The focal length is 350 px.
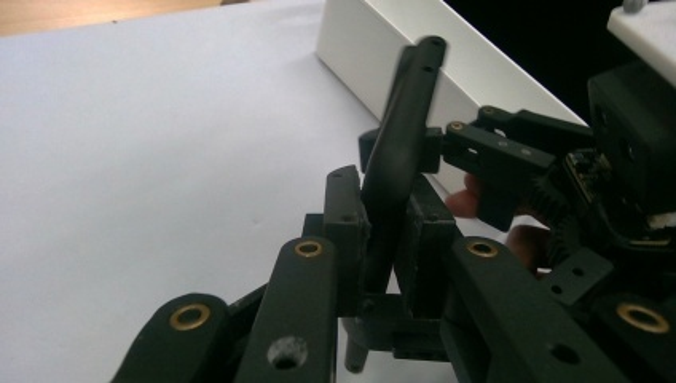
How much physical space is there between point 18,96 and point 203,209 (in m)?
0.167

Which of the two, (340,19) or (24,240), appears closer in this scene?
(24,240)

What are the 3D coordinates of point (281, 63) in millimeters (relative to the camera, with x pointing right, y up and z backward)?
(-61, 138, -370)

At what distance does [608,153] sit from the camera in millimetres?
119

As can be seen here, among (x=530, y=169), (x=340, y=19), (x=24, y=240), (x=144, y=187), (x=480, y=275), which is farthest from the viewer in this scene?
(x=340, y=19)

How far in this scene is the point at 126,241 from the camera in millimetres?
231

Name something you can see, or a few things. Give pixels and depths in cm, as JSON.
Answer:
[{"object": "case", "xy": [399, 144], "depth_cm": 9.1}]

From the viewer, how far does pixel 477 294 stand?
0.198 feet

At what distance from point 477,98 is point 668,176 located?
28.2 centimetres

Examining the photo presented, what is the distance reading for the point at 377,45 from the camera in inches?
12.57

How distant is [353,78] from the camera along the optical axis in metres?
0.363

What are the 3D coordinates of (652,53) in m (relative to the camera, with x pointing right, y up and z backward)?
(0.084, 0.037, -0.092)

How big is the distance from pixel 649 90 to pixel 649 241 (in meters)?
0.045

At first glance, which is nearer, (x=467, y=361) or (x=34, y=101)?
(x=467, y=361)

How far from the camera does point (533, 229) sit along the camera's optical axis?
0.179m

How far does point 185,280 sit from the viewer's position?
22.9cm

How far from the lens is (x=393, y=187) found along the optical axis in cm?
8.8

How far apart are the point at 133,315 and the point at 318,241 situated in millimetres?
192
